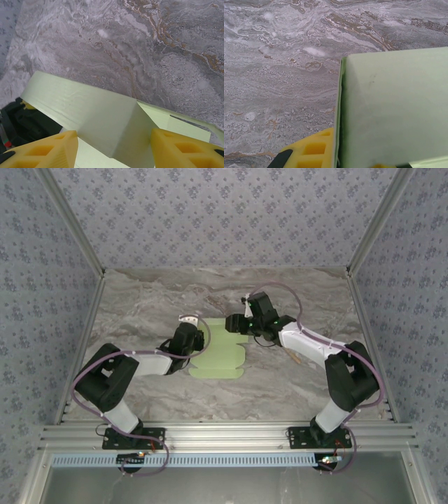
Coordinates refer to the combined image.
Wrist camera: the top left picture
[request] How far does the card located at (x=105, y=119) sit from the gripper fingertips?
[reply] Close to 0.5 in.
